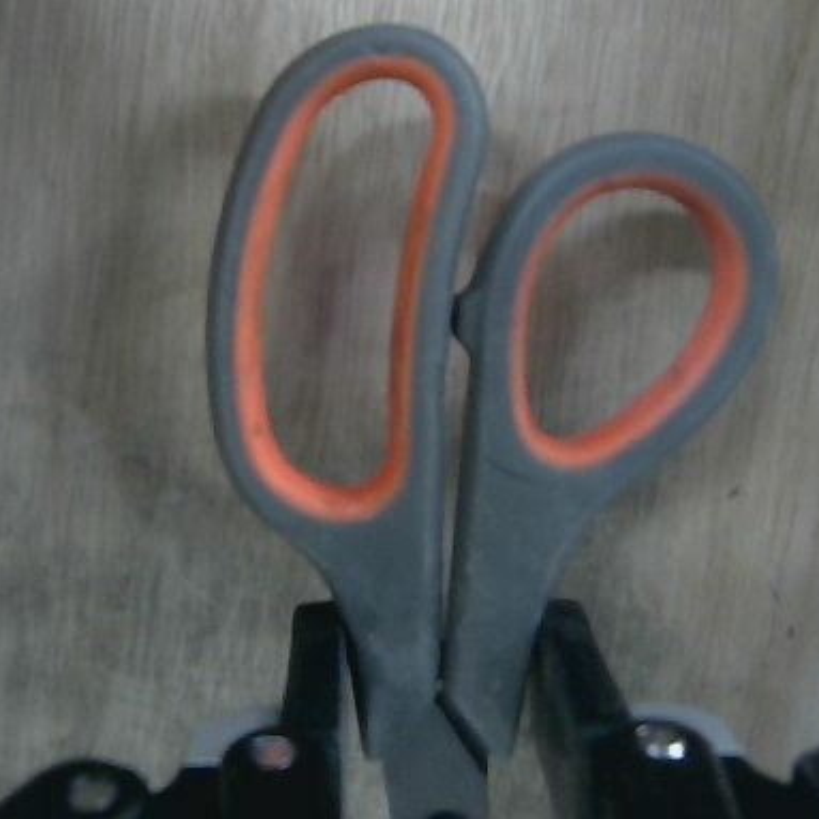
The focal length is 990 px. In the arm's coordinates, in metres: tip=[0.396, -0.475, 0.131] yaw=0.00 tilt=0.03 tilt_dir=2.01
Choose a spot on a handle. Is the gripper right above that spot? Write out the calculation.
Handle: pixel (371, 535)
Going straight down, the gripper lands at: (437, 667)
Offset right in the picture ≈ -0.010 m
Offset up in the picture ≈ 0.028 m
Picture right, in the arm's axes = (cos(yaw), sin(yaw)) = (cos(0.00), sin(0.00)) = (1.000, 0.000)
Picture up, in the arm's axes = (-sin(yaw), cos(yaw)) = (0.000, 1.000)
Move = offset right · picture right + offset up · picture up = -0.010 · (1.000, 0.000) + 0.028 · (0.000, 1.000) = (-0.010, 0.028) m
Target = tip + move = (0.396, -0.475) + (-0.010, 0.028) = (0.386, -0.447) m
Distance to move = √((-0.010)² + 0.028²) = 0.030 m
Lined up (within 0.02 m)? 0.030 ≥ 0.02, so no
